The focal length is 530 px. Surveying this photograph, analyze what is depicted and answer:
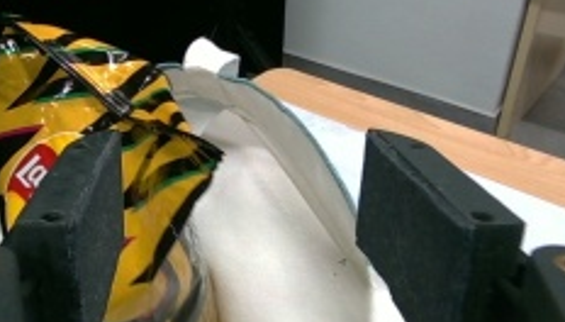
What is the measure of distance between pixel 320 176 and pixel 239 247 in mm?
51

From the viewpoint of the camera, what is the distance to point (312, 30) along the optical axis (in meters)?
1.772

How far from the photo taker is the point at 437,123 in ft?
1.838

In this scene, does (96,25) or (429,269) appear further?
(96,25)

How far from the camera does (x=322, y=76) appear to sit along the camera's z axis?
1841mm

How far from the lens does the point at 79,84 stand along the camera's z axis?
20.5 centimetres

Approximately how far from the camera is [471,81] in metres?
1.553

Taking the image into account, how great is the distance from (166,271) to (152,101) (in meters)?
0.061

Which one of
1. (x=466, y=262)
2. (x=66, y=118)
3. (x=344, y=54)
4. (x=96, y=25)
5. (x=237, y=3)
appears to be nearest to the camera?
(x=466, y=262)

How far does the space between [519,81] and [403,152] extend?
152.2 cm

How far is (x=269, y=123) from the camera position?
276mm

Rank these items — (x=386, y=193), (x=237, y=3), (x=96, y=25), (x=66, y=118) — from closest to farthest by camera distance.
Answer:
1. (x=386, y=193)
2. (x=66, y=118)
3. (x=96, y=25)
4. (x=237, y=3)

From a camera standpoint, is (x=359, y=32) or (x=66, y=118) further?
(x=359, y=32)

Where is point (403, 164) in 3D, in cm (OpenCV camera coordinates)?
(2.0, 0.0, 9.6)

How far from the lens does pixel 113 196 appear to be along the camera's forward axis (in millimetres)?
104

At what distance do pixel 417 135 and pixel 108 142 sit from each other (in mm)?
461

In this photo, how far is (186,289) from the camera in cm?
18.1

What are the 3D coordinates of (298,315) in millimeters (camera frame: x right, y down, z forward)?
(6, 65, 229)

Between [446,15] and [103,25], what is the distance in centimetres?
93.0

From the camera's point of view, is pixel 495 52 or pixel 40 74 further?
pixel 495 52

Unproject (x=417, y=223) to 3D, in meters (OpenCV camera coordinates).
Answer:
(0.021, 0.010, 0.089)

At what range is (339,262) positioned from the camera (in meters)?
0.237

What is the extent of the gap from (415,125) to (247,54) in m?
1.119
